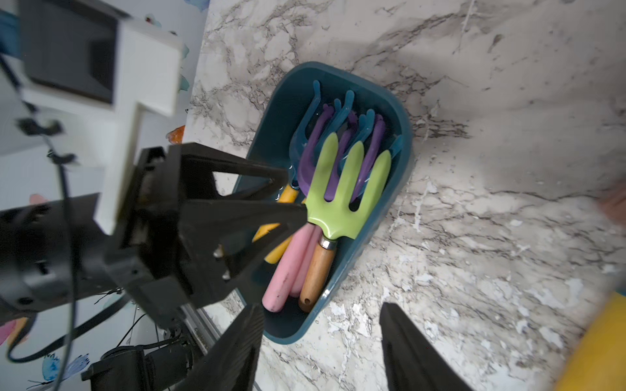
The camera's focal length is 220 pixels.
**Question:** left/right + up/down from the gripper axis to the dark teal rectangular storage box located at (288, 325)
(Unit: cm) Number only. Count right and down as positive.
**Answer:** [-2.9, 12.8]

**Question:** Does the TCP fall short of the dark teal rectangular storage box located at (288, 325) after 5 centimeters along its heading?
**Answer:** yes

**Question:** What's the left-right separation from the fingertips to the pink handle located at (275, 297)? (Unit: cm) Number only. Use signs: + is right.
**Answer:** -4.5

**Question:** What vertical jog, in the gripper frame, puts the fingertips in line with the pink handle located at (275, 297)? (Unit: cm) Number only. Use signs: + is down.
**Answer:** 11.3

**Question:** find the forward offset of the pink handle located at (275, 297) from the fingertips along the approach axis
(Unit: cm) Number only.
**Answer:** 10.4

